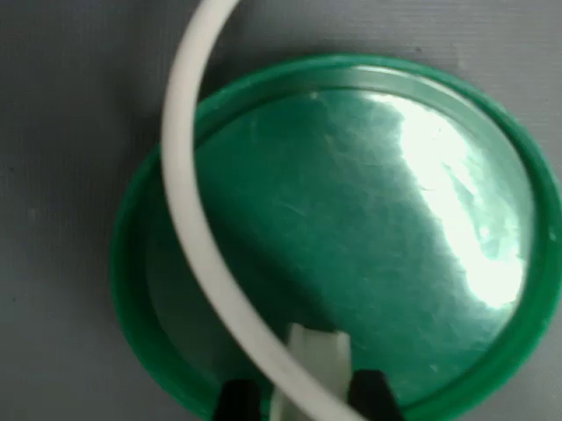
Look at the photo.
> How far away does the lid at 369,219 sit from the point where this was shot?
That's 11.2 centimeters.
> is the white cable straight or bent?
Bent in a smooth curve.
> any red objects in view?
No, nothing red.
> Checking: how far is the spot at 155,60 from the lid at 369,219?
5.3 centimeters or so.
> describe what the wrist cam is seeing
A round green lid or shallow dish on a dark grey surface, with a white cable or tube curving across it and a pale piece between dark gripper tips at the bottom edge.
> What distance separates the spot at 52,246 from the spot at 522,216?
Looks like 9.8 centimeters.
